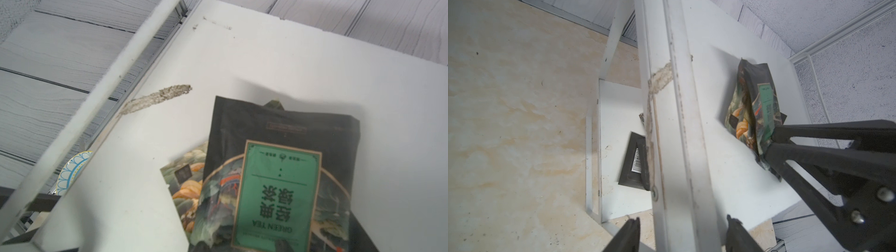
I'm the arm. In my wrist camera, how far is the green-labelled tea bag at x=277, y=195 above or below where I'm pointing? A rough figure will do.
=> 0.02 m up
how far till the fingertips are even with the green-labelled tea bag at x=277, y=195
A rough figure will do.
=> 0.01 m
left or right of the jaws: the green-labelled tea bag at x=277, y=195
=> Right
